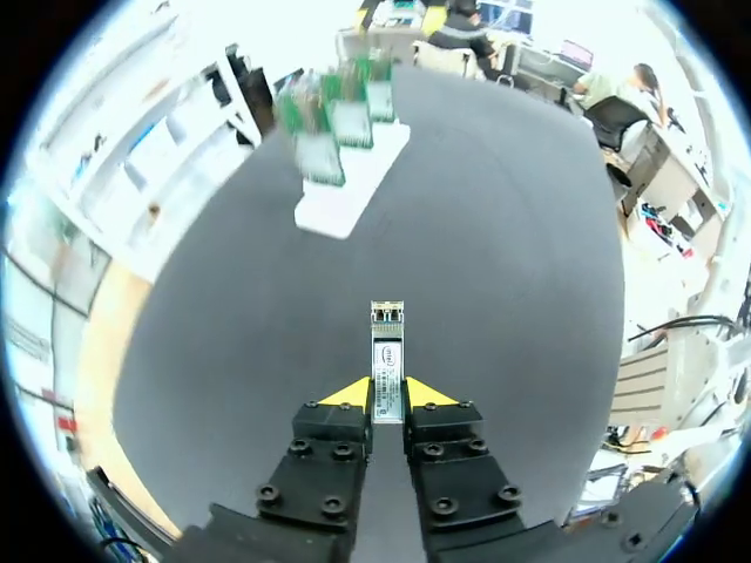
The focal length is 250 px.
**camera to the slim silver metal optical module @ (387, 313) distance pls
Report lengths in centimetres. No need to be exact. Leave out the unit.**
12

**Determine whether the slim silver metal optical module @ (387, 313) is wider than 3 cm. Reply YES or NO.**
NO

